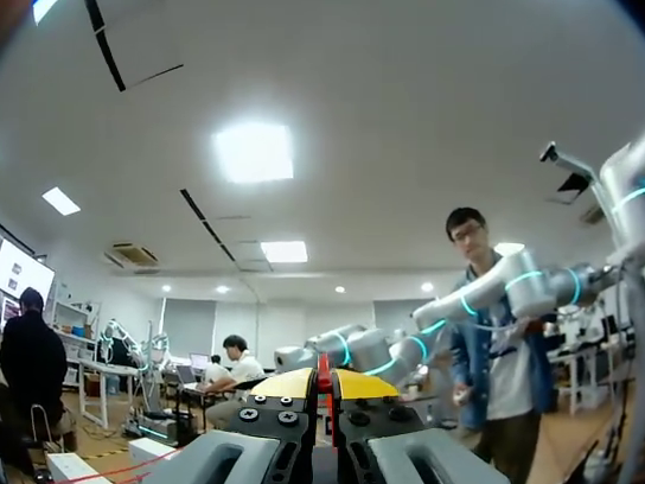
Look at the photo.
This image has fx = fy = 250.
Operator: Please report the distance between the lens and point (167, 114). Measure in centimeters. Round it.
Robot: About 146 cm from the camera.
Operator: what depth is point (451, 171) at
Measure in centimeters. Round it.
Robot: Roughly 210 cm from the viewpoint.
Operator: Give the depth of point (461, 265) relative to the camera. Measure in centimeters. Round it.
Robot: Around 404 cm.
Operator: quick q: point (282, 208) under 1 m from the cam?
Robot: no
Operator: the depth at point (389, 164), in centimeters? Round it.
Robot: Looks like 209 cm.
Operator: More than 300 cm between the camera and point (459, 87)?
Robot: no
